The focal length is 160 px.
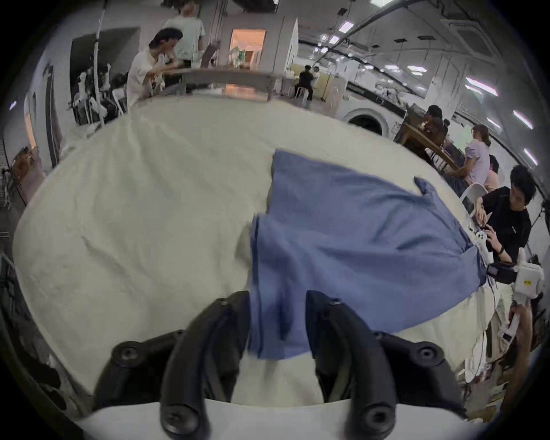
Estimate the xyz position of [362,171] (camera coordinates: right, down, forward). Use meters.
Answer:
(0.214, -0.121, 0.351)

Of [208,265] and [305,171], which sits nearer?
[208,265]

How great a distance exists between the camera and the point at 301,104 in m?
4.07

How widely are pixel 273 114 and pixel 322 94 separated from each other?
21.964 ft

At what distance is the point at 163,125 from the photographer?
0.34 metres

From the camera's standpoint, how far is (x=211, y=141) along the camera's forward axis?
11.95 inches

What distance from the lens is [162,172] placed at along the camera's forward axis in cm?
21.9

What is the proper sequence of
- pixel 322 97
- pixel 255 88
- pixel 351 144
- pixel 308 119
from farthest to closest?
pixel 322 97
pixel 255 88
pixel 308 119
pixel 351 144

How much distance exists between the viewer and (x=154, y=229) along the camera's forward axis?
0.520ft

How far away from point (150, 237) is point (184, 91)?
154.0cm

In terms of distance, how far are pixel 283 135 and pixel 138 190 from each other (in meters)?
0.35

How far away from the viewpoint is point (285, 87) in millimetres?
4451

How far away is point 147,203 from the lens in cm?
17.8

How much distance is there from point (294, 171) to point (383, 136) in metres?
1.38

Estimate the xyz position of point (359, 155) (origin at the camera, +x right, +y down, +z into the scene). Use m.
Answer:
(0.253, -0.194, 0.423)

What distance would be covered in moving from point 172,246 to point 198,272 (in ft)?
0.14

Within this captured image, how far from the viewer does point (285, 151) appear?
32.4 cm

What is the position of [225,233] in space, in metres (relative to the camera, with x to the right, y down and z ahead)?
(-0.056, 0.015, 0.177)

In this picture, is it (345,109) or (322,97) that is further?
(322,97)

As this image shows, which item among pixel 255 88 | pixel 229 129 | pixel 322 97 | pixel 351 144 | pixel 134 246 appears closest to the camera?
pixel 134 246

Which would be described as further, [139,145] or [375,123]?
[375,123]

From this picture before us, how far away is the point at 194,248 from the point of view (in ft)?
0.52

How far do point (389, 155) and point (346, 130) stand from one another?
226 mm
